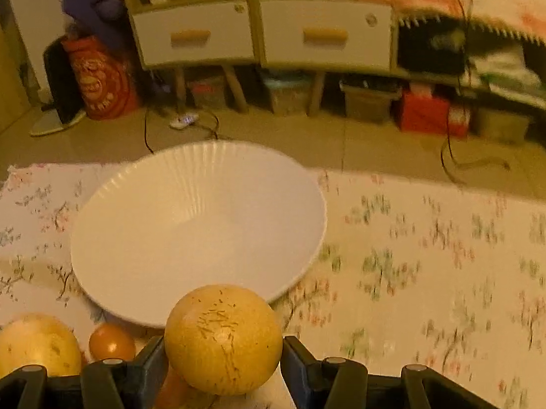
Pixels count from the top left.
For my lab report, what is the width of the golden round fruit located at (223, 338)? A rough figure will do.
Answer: 5 cm.
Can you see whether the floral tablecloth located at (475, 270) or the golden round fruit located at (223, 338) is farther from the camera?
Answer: The floral tablecloth.
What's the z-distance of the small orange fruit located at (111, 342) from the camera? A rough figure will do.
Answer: 25 cm.
